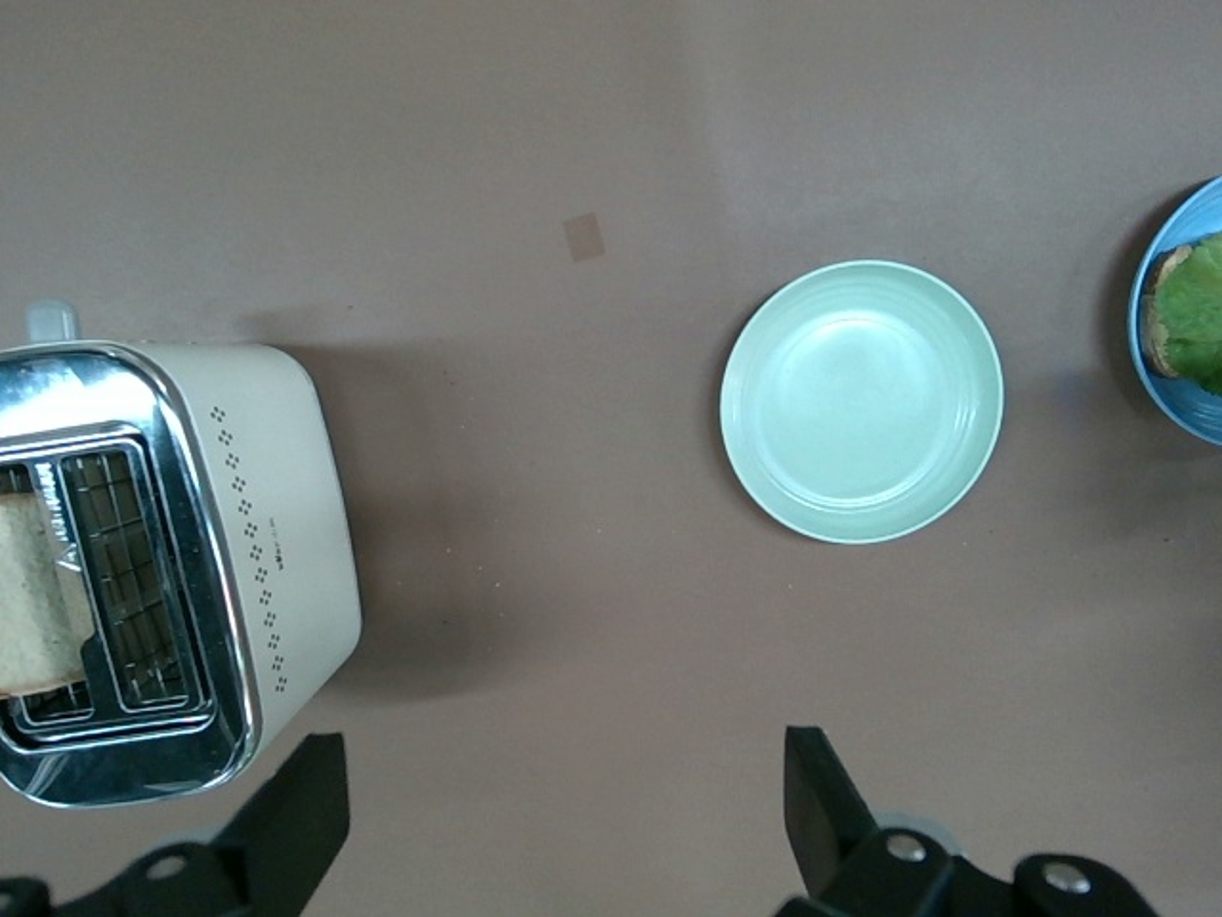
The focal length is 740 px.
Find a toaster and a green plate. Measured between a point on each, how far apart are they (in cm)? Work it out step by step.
Toaster: pixel (172, 501), depth ≈ 37.4 cm
Green plate: pixel (863, 396), depth ≈ 53.6 cm
Difference in the image plane ≈ 41.1 cm
Depth difference = 53.6 − 37.4 = 16.2 cm
Distance = √(difference in the image plane² + depth difference²) = √(41.1² + 16.2²) = 44.2 cm
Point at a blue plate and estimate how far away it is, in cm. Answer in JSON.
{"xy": [1186, 402], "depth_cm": 52.5}
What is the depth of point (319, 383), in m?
0.54
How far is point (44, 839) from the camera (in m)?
0.61
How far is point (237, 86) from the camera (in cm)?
51.2
